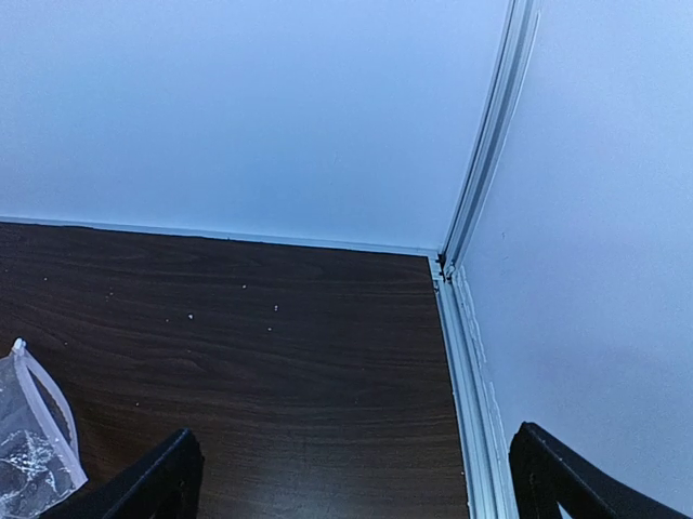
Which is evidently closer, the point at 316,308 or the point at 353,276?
the point at 316,308

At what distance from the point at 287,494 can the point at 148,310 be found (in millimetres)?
293

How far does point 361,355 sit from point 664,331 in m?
0.321

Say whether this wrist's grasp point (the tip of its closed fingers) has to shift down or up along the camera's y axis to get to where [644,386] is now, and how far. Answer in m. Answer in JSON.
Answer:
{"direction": "down", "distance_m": 0.035}

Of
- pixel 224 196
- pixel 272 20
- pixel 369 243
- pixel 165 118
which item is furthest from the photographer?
pixel 369 243

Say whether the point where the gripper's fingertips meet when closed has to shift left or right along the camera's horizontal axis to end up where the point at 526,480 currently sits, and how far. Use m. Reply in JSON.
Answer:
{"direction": "right", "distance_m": 0.046}

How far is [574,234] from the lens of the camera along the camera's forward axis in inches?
11.85

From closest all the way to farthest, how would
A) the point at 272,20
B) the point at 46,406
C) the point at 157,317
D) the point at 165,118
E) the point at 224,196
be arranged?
the point at 46,406 → the point at 272,20 → the point at 157,317 → the point at 165,118 → the point at 224,196

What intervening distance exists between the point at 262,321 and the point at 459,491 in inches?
11.89

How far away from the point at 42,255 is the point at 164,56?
1.287ft

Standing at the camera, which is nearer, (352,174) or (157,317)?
(157,317)

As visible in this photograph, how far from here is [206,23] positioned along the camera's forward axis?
0.383 m

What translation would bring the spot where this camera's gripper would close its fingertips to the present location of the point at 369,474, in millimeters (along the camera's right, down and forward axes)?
(16, 157, 223)

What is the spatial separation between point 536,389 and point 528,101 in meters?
0.333

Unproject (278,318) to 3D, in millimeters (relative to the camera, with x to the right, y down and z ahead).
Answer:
(-92, 77, 453)

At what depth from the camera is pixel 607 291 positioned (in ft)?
0.809

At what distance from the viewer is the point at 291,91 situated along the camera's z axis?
446 mm

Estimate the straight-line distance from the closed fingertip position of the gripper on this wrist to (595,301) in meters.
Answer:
0.265

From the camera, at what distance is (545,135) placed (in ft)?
1.161

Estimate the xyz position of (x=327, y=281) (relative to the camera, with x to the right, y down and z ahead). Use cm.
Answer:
(-3.4, 3.4, 51.2)

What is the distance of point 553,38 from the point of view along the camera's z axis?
0.325 meters

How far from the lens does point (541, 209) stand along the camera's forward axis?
1.179ft

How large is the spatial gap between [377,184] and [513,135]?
0.207m

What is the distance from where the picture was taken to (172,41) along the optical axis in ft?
1.293

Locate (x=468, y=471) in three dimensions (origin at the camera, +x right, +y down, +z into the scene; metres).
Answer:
(0.120, 0.222, 0.322)

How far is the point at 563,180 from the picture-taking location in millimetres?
321

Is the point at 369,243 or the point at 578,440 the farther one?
the point at 369,243
